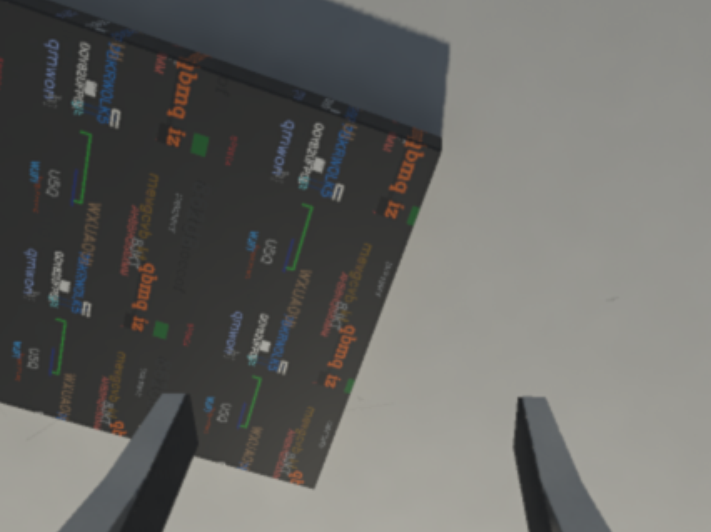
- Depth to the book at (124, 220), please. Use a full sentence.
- The camera sees the book at (124, 220) at a depth of 10.2 in.
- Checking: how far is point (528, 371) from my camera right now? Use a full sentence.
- The scene depth at point (528, 371) is 11.5 in.
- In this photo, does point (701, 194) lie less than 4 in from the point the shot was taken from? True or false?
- false
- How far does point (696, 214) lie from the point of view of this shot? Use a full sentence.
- The z-distance from the camera to point (696, 214) is 10.0 in.
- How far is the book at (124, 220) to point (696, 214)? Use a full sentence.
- Measured point to point, the book at (124, 220) and point (696, 214) are 8.4 in apart.
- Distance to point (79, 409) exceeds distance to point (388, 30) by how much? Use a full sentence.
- Measured from the camera, point (79, 409) sits behind point (388, 30) by 2.5 in.
